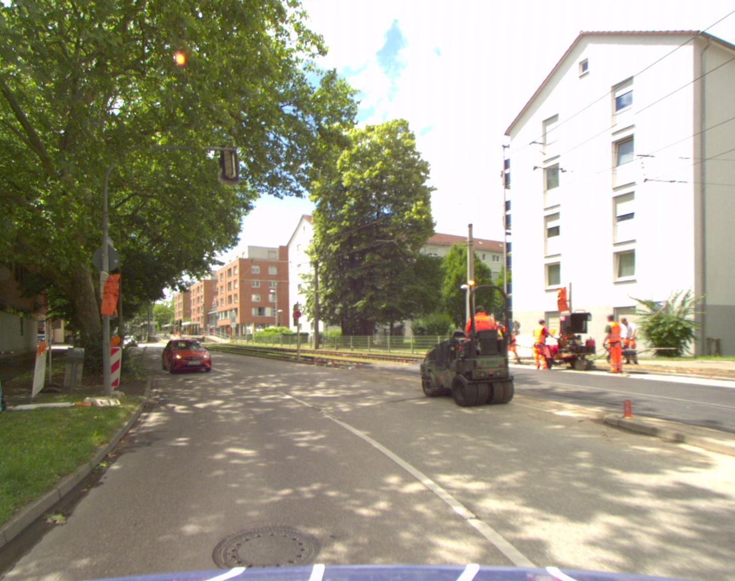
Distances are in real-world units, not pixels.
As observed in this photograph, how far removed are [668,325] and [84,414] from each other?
68.0 feet

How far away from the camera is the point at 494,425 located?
8001 mm

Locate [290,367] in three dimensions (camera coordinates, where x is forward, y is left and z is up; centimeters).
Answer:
(2055, 369, -361)

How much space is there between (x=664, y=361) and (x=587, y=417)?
1303 centimetres

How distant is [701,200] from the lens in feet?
71.6

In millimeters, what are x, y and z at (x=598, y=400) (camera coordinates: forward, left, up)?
(10532, -5040, -2483)

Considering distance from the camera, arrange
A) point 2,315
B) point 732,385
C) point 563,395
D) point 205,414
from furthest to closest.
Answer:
point 2,315
point 732,385
point 563,395
point 205,414

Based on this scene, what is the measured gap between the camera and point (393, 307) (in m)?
35.5

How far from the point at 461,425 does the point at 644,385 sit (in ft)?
25.6

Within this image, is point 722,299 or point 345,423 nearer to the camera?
point 345,423

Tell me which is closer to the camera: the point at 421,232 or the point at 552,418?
the point at 552,418

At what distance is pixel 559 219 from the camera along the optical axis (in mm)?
27564

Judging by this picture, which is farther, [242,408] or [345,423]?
[242,408]

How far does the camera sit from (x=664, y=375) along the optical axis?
47.7ft

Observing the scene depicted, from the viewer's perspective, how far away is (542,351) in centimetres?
1644

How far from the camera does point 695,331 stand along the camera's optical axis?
19.0 metres

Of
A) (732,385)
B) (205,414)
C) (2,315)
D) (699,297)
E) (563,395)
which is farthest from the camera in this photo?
(2,315)

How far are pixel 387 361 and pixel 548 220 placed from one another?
492 inches

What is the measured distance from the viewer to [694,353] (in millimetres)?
21067

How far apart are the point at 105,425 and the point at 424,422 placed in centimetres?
568

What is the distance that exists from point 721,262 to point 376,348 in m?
21.9

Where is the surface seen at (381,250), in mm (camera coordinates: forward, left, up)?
(41324, -889, 3410)

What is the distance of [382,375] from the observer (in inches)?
672
